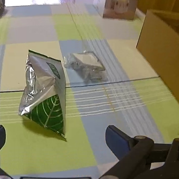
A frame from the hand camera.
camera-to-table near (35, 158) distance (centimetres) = 25.9
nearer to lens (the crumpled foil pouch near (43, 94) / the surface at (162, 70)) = crumpled foil pouch near (43, 94)
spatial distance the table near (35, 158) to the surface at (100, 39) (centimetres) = 38.9
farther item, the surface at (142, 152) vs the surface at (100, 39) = surface at (100, 39)
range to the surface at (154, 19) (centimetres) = 43.0
